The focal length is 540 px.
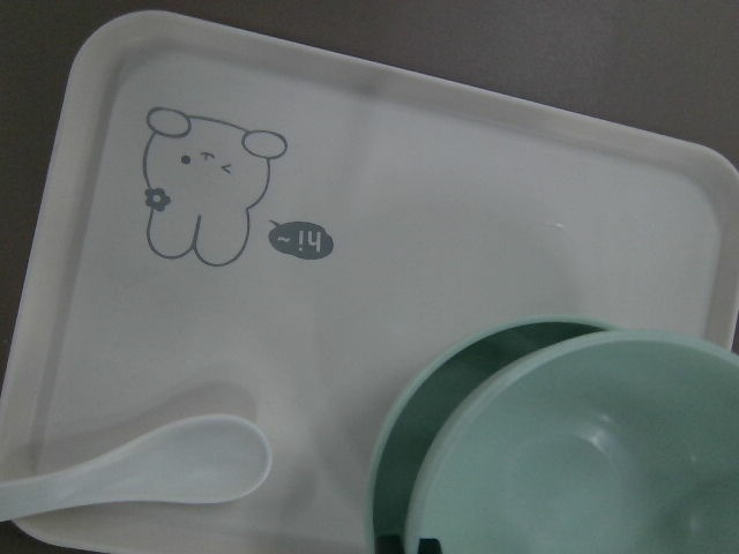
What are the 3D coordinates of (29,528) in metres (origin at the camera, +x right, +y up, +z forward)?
(-0.136, -0.099, 0.213)

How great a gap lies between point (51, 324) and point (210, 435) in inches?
3.17

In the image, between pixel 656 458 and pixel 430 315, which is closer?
pixel 656 458

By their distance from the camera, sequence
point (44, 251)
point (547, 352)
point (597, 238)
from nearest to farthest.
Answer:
point (547, 352), point (44, 251), point (597, 238)

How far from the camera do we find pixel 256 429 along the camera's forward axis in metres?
0.22

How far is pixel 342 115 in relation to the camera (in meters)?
0.24

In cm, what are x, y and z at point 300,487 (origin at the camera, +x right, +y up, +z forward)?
(-3.0, -9.1, 23.5)

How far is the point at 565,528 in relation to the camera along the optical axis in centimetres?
20.5

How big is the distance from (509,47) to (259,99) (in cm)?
11.7

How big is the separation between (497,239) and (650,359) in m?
0.09

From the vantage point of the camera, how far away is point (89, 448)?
0.737 ft

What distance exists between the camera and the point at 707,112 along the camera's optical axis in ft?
0.85

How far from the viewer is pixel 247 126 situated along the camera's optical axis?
232 mm

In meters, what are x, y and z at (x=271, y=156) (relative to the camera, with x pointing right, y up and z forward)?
(-0.043, 0.054, 0.233)

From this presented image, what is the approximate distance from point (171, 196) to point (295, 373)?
3.63 inches

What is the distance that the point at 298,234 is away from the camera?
23.5cm

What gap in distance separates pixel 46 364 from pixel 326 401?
0.12 m

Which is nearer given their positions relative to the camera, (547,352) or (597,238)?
(547,352)

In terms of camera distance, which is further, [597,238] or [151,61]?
[597,238]

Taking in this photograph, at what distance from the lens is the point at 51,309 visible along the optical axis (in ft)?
0.72

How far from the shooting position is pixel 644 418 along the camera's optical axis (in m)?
0.20

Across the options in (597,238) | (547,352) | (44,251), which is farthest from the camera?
(597,238)

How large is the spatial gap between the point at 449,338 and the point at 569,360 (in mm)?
65
